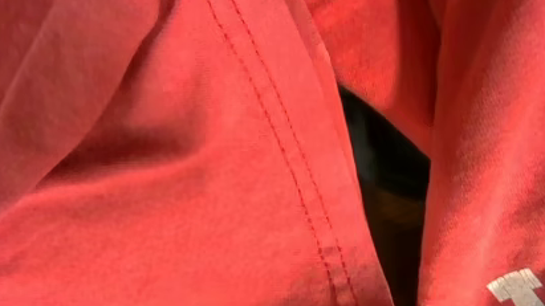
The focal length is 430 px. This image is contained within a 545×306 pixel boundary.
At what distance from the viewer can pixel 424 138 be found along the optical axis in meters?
0.14

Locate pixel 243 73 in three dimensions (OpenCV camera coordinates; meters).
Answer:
(-0.009, -0.024, 0.131)

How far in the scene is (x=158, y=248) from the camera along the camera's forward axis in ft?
0.47

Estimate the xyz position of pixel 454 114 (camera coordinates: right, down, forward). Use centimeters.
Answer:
(5.0, -1.0, 11.7)

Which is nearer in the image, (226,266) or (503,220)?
(503,220)

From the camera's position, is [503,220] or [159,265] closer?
[503,220]

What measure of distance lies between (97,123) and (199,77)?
0.04m

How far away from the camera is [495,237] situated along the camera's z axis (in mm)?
124

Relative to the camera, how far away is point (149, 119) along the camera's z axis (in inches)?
5.24

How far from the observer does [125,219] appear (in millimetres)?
141

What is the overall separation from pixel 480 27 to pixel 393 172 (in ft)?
0.18

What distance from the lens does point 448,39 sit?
116 millimetres

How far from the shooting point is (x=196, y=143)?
0.14 meters

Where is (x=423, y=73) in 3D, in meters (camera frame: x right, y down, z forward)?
(0.044, -0.023, 0.126)

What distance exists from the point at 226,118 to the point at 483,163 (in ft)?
0.25

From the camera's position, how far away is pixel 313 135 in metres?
0.14

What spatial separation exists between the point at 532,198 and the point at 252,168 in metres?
0.08

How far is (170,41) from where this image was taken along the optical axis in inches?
5.01

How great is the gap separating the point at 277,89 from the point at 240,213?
0.04 metres

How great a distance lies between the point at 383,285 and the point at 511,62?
0.268 feet
